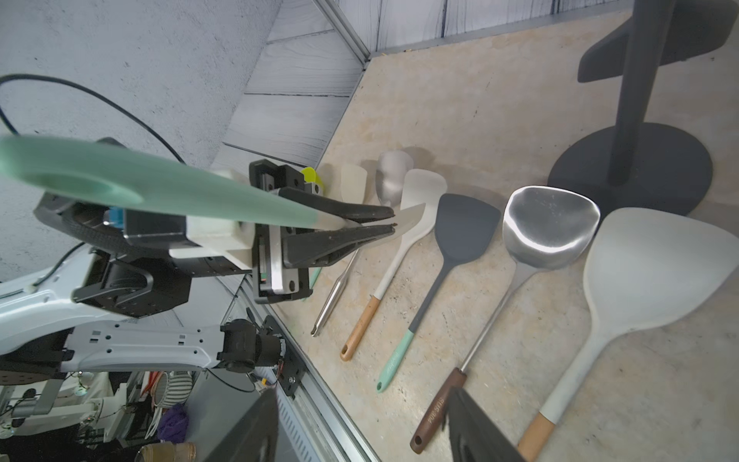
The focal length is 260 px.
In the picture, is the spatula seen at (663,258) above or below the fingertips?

above

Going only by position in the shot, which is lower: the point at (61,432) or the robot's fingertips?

the point at (61,432)

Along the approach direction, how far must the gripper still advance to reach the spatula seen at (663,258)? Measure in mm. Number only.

150

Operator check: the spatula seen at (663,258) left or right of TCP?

right

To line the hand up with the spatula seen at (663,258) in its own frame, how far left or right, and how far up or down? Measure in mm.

right by 276, down by 29

